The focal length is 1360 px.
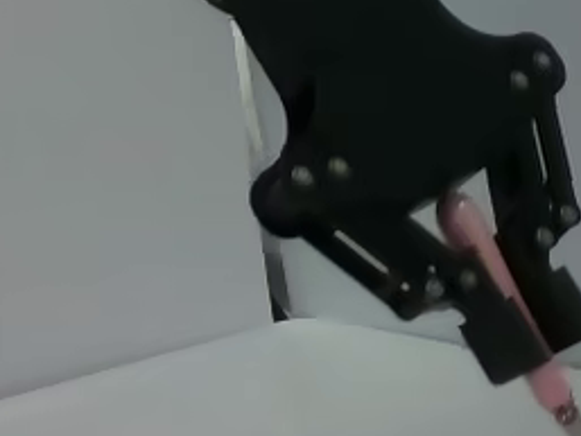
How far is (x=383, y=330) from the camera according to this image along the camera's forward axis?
0.977 metres

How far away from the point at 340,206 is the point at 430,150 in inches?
0.99

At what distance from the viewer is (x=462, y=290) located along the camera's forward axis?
33.0cm

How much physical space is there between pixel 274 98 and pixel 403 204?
2.391 feet

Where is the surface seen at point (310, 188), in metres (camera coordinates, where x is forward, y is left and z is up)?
(0.317, -0.005, 0.007)

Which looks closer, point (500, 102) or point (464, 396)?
point (500, 102)

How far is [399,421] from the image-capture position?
765 millimetres

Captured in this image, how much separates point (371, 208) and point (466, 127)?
0.030 metres

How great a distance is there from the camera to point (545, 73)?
329 millimetres

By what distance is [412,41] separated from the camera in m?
0.322

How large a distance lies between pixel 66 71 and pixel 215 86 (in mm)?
120

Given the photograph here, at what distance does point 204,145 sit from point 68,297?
152mm

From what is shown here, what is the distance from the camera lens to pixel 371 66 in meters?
0.321

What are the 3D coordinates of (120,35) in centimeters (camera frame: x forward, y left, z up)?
(97.4, 12.2, 13.2)

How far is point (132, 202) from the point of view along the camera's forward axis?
98.5 cm

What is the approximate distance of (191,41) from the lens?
100.5 cm

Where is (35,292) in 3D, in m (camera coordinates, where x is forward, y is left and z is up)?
(0.949, 0.177, -0.052)

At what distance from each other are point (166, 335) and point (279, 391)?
0.170 m

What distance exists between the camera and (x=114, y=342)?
3.224 ft
